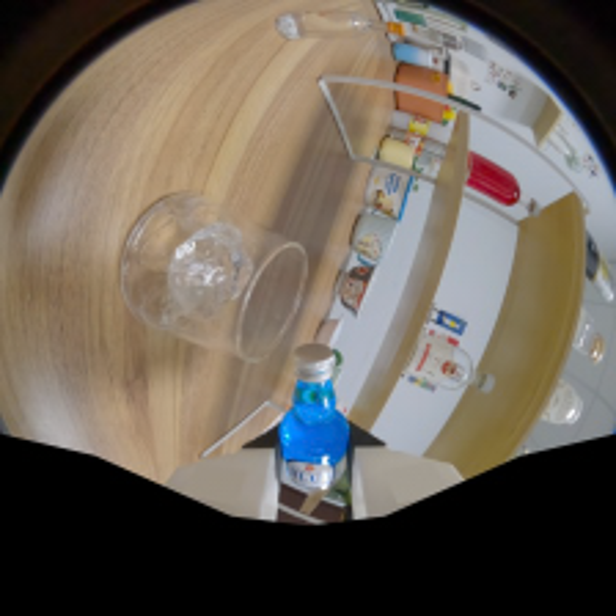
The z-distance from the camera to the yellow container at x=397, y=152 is 48.7 centimetres.
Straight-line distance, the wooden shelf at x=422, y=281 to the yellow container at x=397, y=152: 51.6 centimetres.
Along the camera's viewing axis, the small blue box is 179.6 centimetres out.
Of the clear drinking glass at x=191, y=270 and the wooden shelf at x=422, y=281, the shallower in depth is the clear drinking glass.
